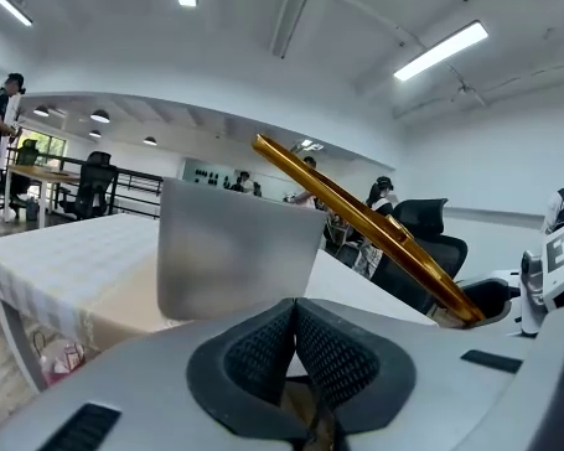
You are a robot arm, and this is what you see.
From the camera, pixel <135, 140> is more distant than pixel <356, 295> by 4.05 m.
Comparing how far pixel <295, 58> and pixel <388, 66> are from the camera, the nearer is pixel <388, 66>.
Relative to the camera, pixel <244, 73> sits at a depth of 2.91 m.
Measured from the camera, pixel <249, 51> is 2.76 m away.
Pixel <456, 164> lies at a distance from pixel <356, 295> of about 3.84 m.
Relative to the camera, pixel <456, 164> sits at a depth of 2.64 m.
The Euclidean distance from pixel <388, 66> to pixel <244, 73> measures 2.74 m.
